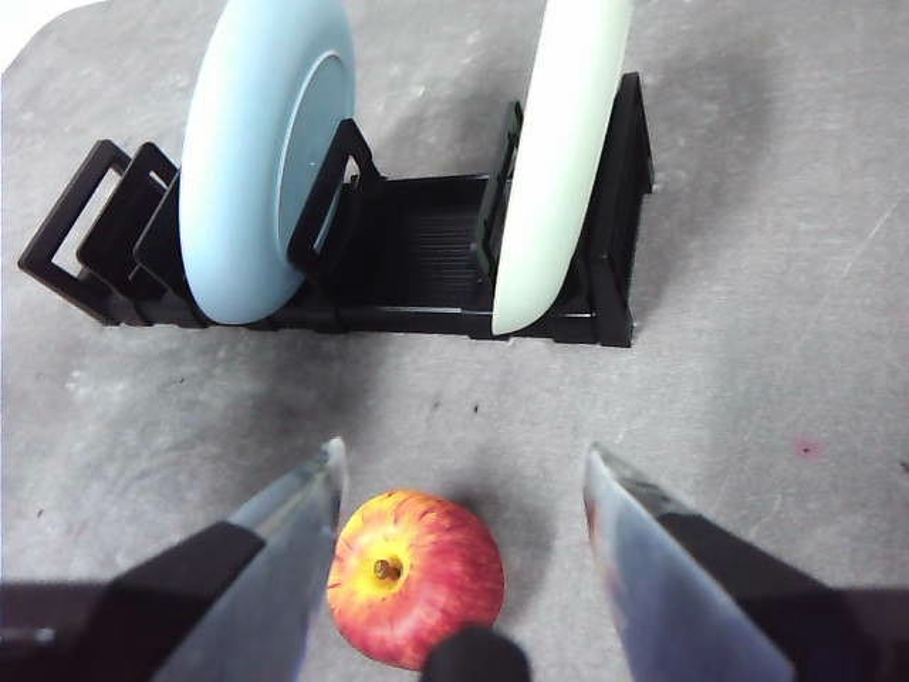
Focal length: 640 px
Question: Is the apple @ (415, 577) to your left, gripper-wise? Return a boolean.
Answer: true

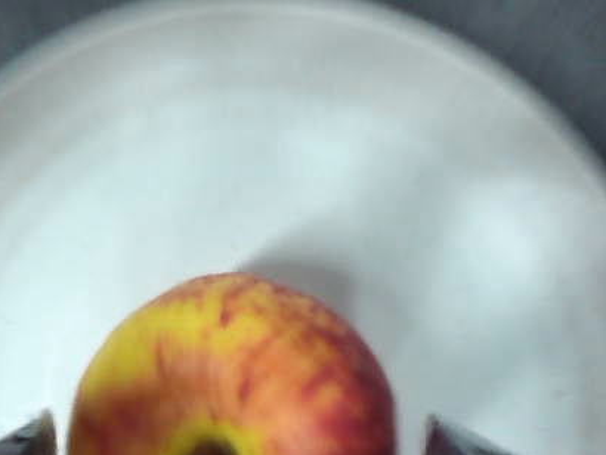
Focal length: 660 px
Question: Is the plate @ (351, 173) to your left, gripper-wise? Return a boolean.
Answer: false

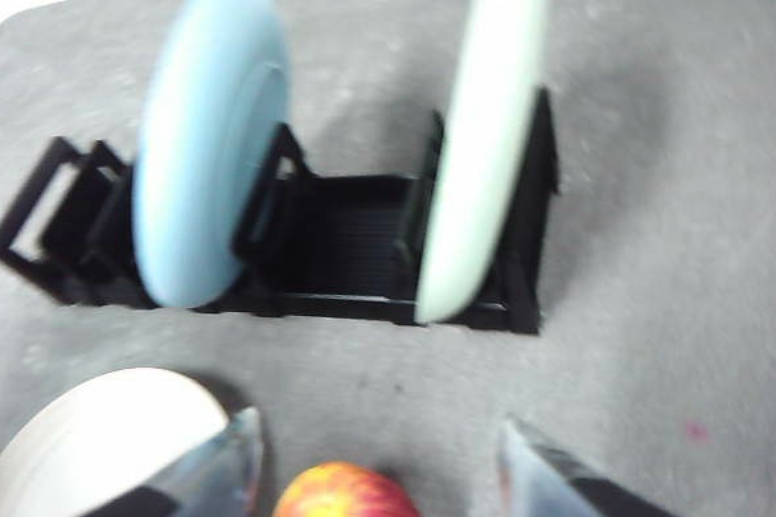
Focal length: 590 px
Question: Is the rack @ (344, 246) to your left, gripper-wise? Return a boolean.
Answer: true

